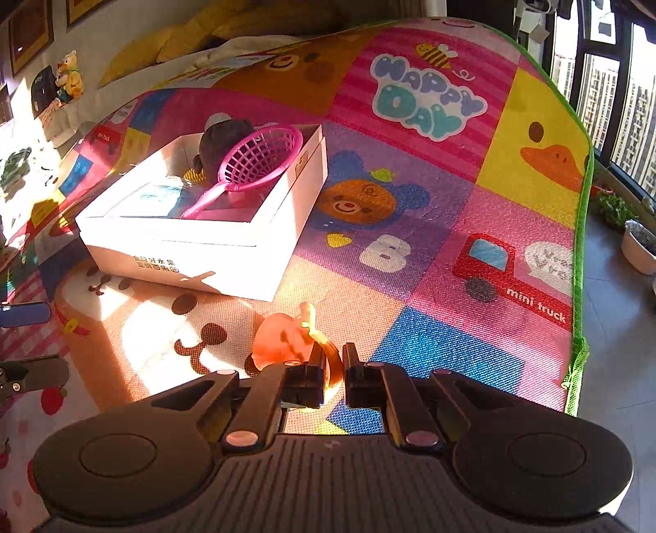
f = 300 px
Input: Let me know the depth of the point at <551, 361>. In millimeters, please.
Output: 172 mm
Input: How much is the distance from the point at <216, 381> to the point at <522, 108>? In millimeters, please.
Output: 424 mm
Input: Is the separation between the point at <373, 121> and the camera under 520 mm?
Output: yes
Input: Measure the straight-line distance from the point at <572, 377> to the point at <324, 28>. In millimeters, please.
Output: 1073 mm
Input: The point at <216, 381> vs the point at <509, 375>, which is nearer the lens?
Output: the point at <216, 381>
Input: Estimate, in the real 3D scene, the distance from the point at <509, 375> to the point at <551, 361>. In millimeters, please.
Output: 41 mm
